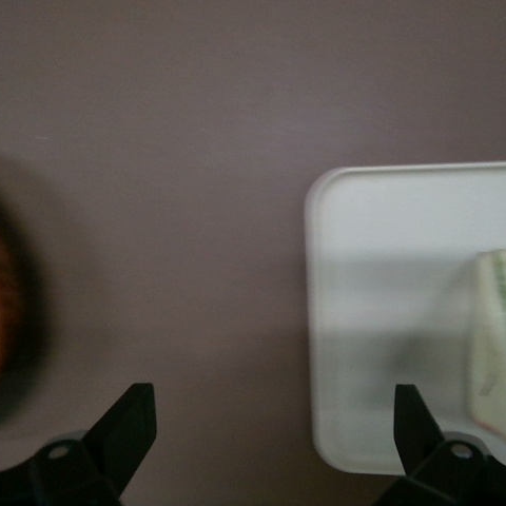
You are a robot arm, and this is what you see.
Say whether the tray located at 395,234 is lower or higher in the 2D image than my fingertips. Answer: higher
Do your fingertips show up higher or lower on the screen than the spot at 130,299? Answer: lower
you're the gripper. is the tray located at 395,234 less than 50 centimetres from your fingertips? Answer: yes
